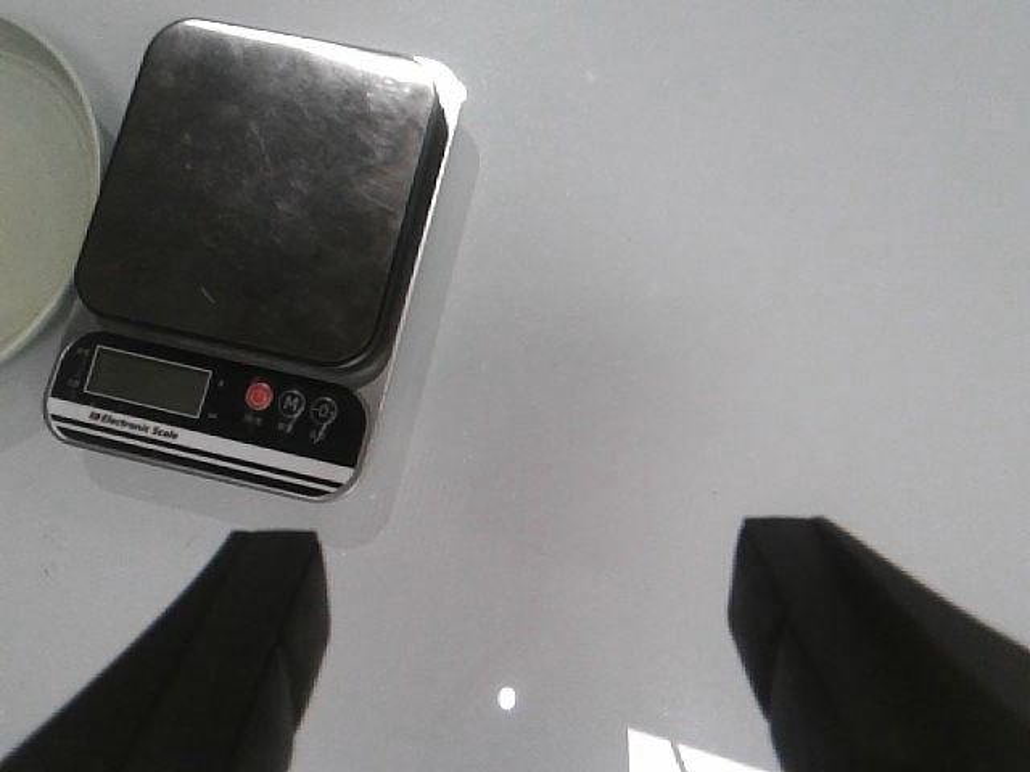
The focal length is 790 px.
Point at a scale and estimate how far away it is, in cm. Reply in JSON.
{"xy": [248, 261], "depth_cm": 34.1}
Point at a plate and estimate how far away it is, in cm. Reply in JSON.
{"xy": [49, 127], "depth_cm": 38.9}
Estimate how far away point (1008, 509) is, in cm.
34.1
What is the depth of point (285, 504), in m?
0.361
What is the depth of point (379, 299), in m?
0.334
